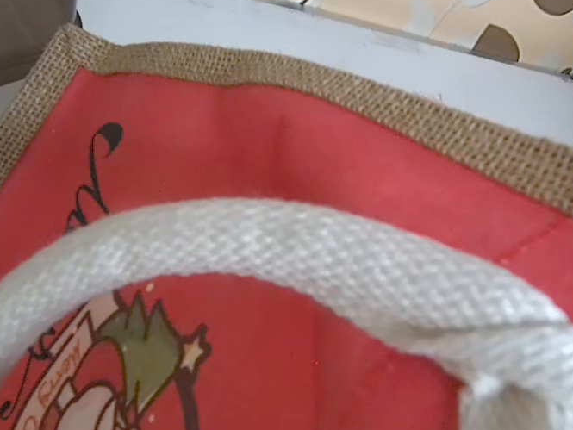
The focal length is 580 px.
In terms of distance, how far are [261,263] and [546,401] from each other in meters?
0.05

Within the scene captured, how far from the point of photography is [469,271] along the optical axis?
0.275 ft

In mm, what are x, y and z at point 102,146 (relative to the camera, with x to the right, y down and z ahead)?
(-54, -18, 180)

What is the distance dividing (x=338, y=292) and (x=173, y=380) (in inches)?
2.20

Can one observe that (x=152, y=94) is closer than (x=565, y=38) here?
Yes

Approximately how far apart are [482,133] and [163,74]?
0.10m

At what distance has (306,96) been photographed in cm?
14.0

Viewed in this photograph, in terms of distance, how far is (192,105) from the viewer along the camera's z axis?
167mm

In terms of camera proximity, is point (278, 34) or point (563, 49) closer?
point (278, 34)

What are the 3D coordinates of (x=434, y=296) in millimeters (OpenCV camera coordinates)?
(22, 11, 83)

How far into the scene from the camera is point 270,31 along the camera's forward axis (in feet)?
2.08

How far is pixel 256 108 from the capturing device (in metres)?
0.15

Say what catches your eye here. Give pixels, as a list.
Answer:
- white handle (253, 253)

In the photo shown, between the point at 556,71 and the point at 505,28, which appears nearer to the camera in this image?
the point at 505,28

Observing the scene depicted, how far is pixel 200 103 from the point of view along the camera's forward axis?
16.6 centimetres

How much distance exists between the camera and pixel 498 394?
7.6 centimetres

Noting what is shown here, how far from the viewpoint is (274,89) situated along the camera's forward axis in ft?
0.48
